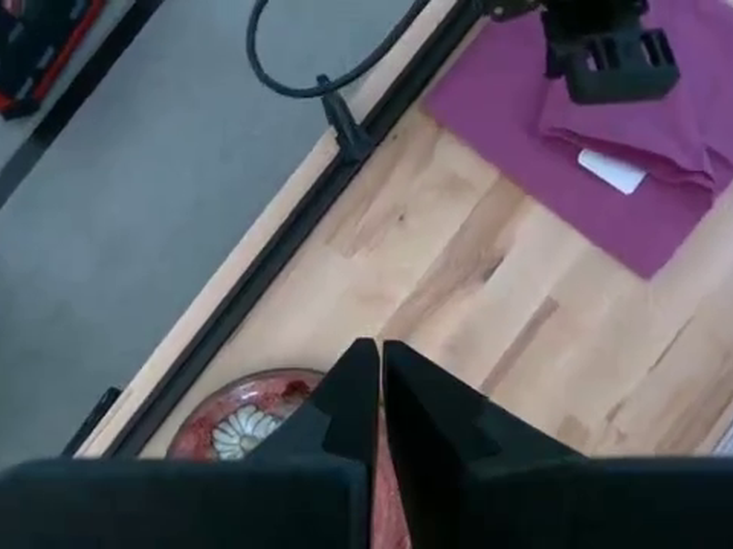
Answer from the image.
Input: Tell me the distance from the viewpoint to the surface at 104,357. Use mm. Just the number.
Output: 1233
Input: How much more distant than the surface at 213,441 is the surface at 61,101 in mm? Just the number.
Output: 960
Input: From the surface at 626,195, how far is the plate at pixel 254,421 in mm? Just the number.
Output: 347
